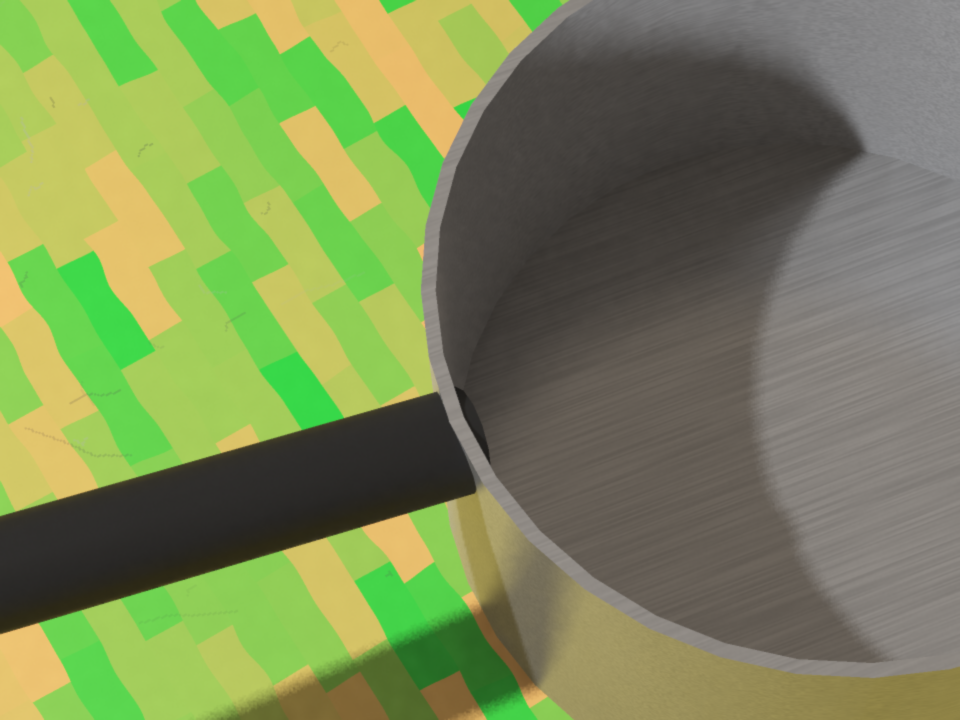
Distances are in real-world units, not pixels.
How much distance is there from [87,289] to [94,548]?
153mm

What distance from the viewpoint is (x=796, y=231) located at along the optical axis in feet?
2.454

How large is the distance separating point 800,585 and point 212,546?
15.8cm

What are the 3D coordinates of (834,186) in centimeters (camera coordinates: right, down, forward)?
(8.4, -4.1, 75.3)

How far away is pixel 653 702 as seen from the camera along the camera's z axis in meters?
0.654

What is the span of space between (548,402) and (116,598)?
0.487ft

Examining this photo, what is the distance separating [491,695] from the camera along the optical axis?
0.706 metres

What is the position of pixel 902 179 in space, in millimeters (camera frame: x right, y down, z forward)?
(100, -43, 753)

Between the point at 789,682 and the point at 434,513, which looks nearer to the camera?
the point at 789,682

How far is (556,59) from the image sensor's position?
678 mm

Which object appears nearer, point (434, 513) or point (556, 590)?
point (556, 590)

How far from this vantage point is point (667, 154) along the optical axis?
0.751 m

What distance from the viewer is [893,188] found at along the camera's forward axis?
752 mm

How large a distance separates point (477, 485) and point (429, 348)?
2.9cm

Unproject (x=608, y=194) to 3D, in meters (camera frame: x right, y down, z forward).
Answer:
(0.031, -0.039, 0.752)

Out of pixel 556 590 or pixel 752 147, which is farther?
pixel 752 147

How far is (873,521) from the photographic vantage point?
71.8cm

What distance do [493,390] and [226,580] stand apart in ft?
0.248

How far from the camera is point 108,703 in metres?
0.706

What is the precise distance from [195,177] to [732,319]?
13.3 centimetres

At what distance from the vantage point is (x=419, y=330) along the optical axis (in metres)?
0.743
